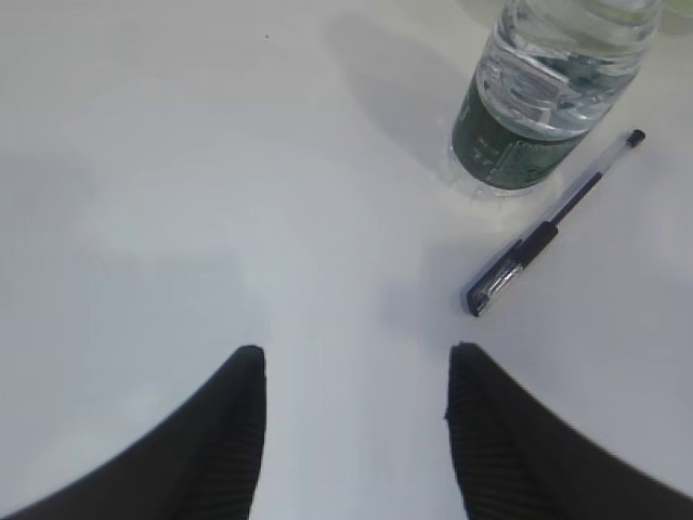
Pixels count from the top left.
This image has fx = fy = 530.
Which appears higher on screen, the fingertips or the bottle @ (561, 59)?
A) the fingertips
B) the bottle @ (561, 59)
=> B) the bottle @ (561, 59)
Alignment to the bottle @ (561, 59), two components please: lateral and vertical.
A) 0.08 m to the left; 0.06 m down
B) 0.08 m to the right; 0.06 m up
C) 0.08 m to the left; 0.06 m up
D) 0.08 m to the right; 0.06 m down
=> B) 0.08 m to the right; 0.06 m up
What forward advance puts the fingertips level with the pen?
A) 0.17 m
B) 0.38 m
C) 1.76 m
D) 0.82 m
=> A) 0.17 m
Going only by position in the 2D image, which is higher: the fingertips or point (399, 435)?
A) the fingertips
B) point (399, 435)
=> A) the fingertips
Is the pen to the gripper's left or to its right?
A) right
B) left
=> A) right
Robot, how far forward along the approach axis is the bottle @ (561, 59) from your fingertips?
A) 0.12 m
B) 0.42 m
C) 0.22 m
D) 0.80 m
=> A) 0.12 m
